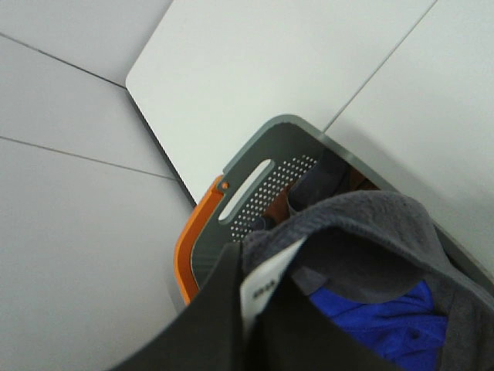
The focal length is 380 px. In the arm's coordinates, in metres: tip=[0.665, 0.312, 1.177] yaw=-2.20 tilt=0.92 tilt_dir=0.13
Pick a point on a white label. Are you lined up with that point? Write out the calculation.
White label: at (271, 280)
Spot straight below the gripper: (492, 270)
Error right in the image ≈ 0.024 m (as if seen from straight overhead; perspective puts the point's pixel left of the landing spot)
Error up in the image ≈ -0.002 m
Image right, in the arm's axes = (cos(yaw), sin(yaw)) = (cos(-2.20), sin(-2.20)) = (-0.589, -0.808)
Image up, in the arm's axes = (-sin(yaw), cos(yaw)) = (0.808, -0.589)
Move = error right × image right + error up × image up = 0.024 × (-0.589, -0.808) + (-0.002) × (0.808, -0.589) = (-0.016, -0.018) m
Goal = tip + move = (0.665, 0.312) + (-0.016, -0.018) = (0.649, 0.294) m
Distance to move = √((-0.016)² + (-0.018)²) = 0.024 m
Lined up (within 0.02 m)? 0.024 ≥ 0.02, so no
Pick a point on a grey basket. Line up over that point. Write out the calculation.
Grey basket: at (266, 146)
Spot straight below the gripper: (492, 270)
Error right in the image ≈ -0.189 m
Error up in the image ≈ 0.143 m
Image right, in the arm's axes = (cos(yaw), sin(yaw)) = (cos(-2.20), sin(-2.20)) = (-0.589, -0.808)
Image up, in the arm's axes = (-sin(yaw), cos(yaw)) = (0.808, -0.589)
Move = error right × image right + error up × image up = -0.189 × (-0.589, -0.808) + 0.143 × (0.808, -0.589) = (0.227, 0.068) m
Goal = tip + move = (0.665, 0.312) + (0.227, 0.068) = (0.892, 0.380) m
Distance to move = √(0.227² + 0.068²) = 0.237 m
Lined up already (within 0.02 m)? 0.237 ≥ 0.02, so no
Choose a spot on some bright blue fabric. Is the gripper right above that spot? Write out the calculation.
Bright blue fabric: at (385, 324)
Spot straight below the gripper: (492, 270)
Error right in the image ≈ -0.098 m
Error up in the image ≈ -0.059 m
Image right, in the arm's axes = (cos(yaw), sin(yaw)) = (cos(-2.20), sin(-2.20)) = (-0.589, -0.808)
Image up, in the arm's axes = (-sin(yaw), cos(yaw)) = (0.808, -0.589)
Move = error right × image right + error up × image up = -0.098 × (-0.589, -0.808) + (-0.059) × (0.808, -0.589) = (0.010, 0.114) m
Goal = tip + move = (0.665, 0.312) + (0.010, 0.114) = (0.675, 0.426) m
Distance to move = √(0.010² + 0.114²) = 0.114 m
Lined up (within 0.02 m)? 0.114 ≥ 0.02, so no
